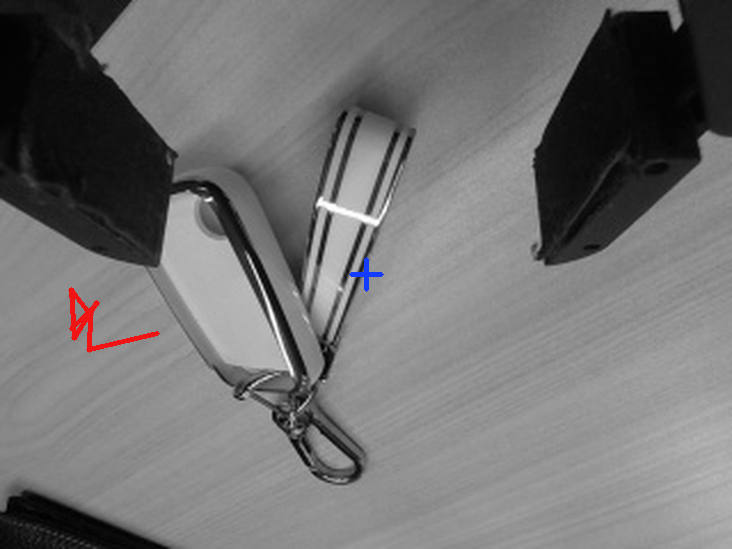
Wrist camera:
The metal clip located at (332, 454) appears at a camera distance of 19.0 cm.
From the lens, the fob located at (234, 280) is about 13.7 cm away.
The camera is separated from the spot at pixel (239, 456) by 19.9 cm.
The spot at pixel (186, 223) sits 13.3 cm from the camera.
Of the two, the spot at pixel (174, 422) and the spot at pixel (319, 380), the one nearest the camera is the spot at pixel (319, 380).
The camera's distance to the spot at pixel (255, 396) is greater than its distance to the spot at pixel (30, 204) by 10.5 cm.
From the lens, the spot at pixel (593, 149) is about 7.1 cm away.
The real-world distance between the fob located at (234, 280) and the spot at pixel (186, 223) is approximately 1.9 cm.
